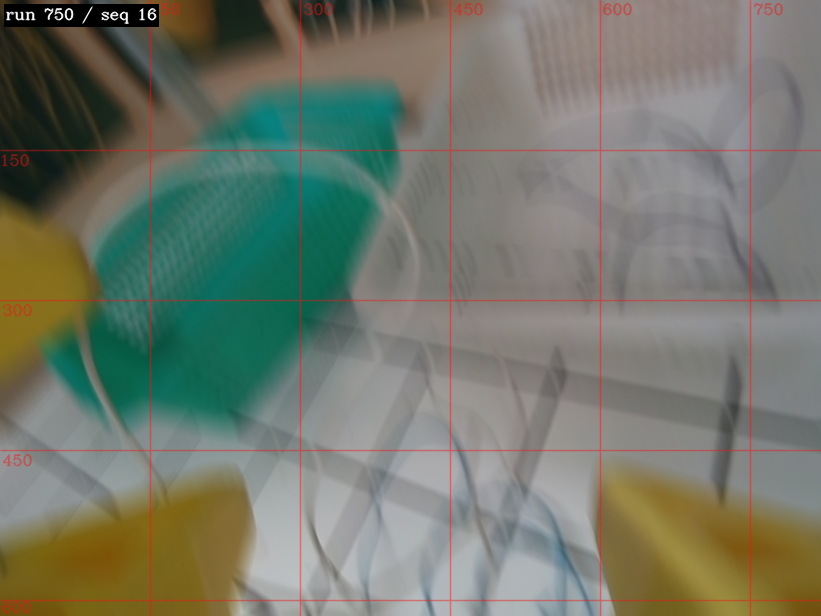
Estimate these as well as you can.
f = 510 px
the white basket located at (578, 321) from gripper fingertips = 6.4 inches.
